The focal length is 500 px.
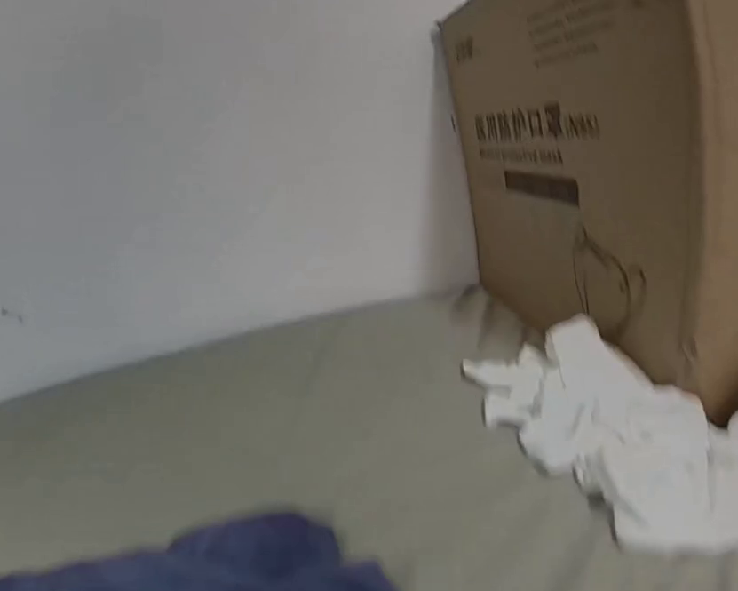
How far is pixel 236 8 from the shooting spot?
0.80m

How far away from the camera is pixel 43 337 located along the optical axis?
2.913 feet

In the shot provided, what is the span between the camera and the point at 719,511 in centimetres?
29.2

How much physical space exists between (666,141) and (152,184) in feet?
2.60

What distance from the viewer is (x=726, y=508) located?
29.2cm

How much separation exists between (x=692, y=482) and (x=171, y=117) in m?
0.90

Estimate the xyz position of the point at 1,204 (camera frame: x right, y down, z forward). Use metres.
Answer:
(-0.690, -0.225, 0.814)

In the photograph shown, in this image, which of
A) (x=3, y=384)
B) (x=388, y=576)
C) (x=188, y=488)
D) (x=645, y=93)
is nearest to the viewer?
(x=388, y=576)

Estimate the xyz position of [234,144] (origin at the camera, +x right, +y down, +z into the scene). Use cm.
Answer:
(-22.7, -27.6, 86.6)

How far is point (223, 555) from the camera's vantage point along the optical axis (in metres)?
0.34

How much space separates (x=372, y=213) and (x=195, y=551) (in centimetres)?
69.4

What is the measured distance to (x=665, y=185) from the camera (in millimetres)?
389

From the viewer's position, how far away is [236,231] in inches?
35.59

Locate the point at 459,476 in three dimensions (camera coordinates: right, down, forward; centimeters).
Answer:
(8.2, 15.4, 41.8)

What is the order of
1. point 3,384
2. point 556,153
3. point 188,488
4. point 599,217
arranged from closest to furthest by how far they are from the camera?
point 188,488 < point 599,217 < point 556,153 < point 3,384

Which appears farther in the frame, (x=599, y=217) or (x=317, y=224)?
(x=317, y=224)

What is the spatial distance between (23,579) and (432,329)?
63.6 cm

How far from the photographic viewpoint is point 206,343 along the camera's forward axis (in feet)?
3.11

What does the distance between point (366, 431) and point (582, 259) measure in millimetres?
317

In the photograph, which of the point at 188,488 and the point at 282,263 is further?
the point at 282,263

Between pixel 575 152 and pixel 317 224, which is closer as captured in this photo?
pixel 575 152

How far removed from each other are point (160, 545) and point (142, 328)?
619 millimetres

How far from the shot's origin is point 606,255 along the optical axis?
1.674ft
